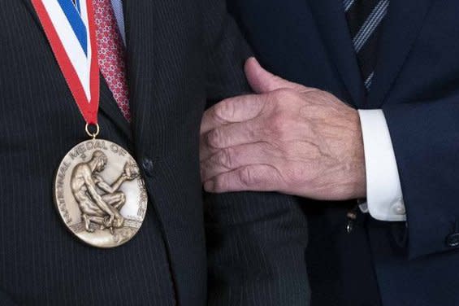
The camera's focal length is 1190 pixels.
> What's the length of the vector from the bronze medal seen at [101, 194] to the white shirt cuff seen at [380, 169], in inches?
Roughly 11.5 inches in a straight line.
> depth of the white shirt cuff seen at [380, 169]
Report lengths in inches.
I'd say 39.3 inches.
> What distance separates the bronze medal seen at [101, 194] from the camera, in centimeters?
That's 80.0 centimeters.
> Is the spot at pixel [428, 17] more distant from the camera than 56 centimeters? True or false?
True
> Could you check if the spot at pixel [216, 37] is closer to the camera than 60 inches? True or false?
True
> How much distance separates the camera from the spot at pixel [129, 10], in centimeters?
Looks like 82.9 centimeters.
